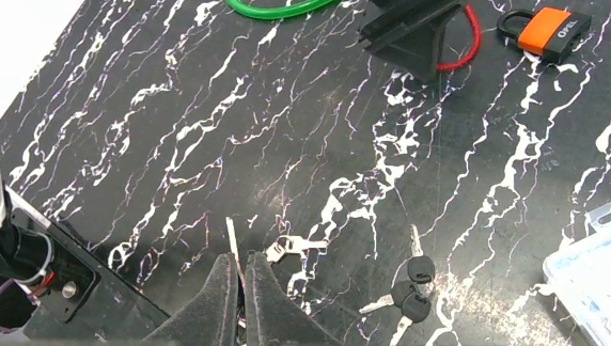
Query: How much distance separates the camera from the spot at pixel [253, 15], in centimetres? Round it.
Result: 61 centimetres
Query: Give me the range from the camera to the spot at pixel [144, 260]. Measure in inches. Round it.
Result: 20 inches
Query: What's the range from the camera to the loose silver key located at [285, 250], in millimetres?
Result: 459 millimetres
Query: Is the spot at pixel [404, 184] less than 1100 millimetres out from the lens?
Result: Yes
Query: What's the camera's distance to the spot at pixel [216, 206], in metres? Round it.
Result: 0.51 metres
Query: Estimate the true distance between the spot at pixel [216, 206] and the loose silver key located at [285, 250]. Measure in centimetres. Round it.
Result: 10 centimetres
